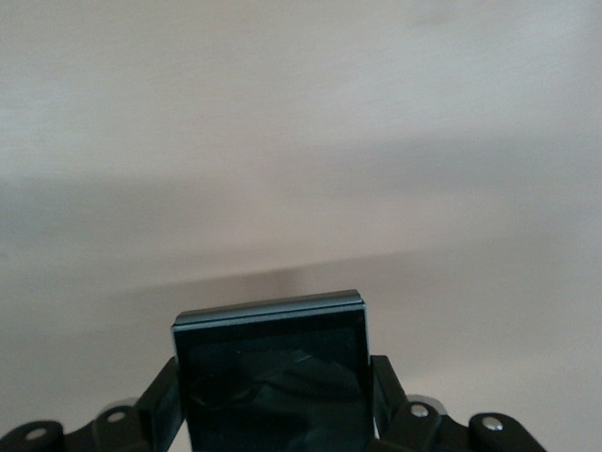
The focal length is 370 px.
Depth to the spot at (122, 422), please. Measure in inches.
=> Roughly 4.2 in from the viewpoint.
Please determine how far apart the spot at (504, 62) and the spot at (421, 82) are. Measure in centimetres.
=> It comes to 4.9 cm.
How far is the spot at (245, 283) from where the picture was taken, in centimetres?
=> It's roughly 20.2 cm from the lens.
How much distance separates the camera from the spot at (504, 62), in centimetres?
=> The spot at (504, 62) sits about 19.9 cm away.
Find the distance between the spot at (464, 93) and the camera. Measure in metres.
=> About 0.199 m from the camera.
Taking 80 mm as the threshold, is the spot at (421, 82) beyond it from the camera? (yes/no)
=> yes
